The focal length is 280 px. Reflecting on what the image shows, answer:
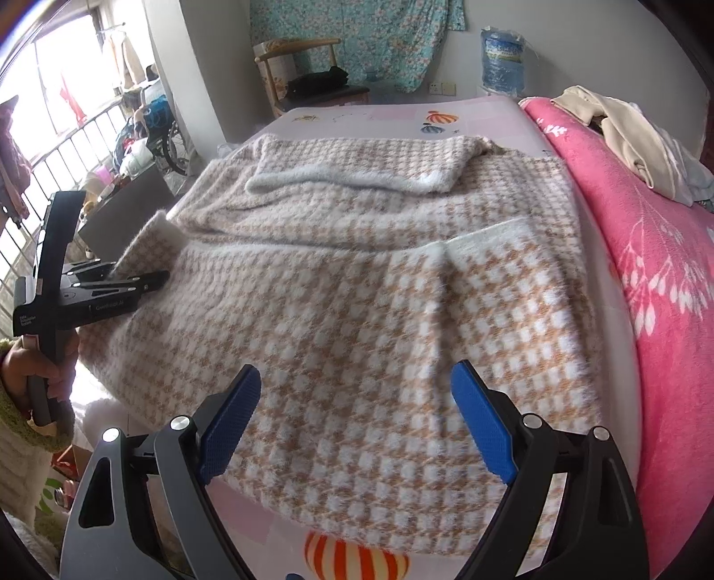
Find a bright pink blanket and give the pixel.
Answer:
(647,268)

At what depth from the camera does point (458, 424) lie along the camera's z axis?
120mm

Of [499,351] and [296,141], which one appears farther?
[296,141]

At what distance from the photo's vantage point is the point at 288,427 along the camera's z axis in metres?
0.127

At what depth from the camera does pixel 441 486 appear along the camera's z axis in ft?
0.340

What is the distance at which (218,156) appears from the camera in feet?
4.513

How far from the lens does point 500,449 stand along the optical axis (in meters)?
0.063

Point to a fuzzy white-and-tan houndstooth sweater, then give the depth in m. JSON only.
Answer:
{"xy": [357, 290], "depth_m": 0.171}

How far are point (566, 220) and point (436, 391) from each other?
0.580ft

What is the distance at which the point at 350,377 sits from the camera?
144 mm

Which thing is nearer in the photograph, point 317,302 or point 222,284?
point 317,302

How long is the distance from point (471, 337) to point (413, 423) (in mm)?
59

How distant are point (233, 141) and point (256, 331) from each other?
1.638 metres

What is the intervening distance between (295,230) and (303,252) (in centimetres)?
2.3

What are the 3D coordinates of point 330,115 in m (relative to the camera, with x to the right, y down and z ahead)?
(-0.053, -0.402, 0.515)

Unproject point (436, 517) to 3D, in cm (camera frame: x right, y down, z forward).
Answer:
(4.0, 10.7, 9.5)

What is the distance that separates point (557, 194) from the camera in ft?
0.621

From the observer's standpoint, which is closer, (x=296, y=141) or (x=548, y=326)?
(x=548, y=326)

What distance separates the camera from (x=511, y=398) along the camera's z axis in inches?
4.85
